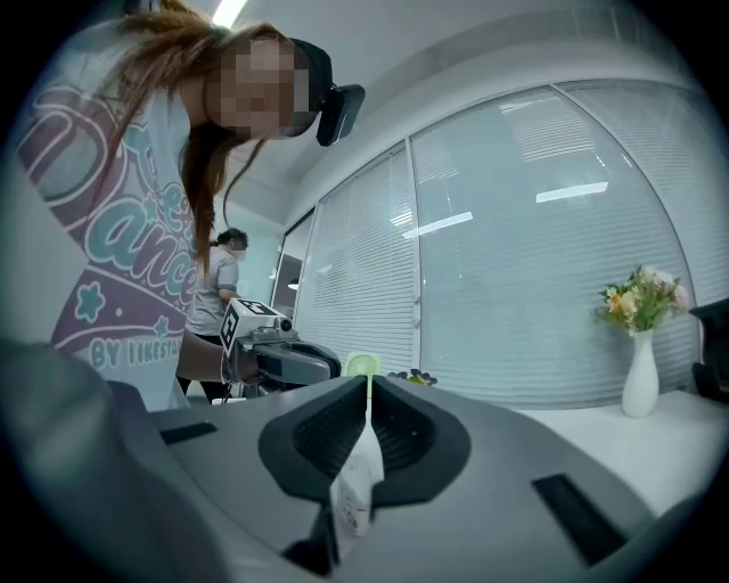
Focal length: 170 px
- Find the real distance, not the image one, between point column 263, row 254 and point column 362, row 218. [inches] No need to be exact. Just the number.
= 65
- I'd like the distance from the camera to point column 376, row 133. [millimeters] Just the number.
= 1270
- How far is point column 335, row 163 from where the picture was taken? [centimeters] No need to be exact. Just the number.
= 167
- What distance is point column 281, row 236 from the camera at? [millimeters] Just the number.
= 2254
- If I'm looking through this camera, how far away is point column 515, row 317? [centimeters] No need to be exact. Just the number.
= 45
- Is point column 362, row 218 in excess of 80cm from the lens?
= Yes
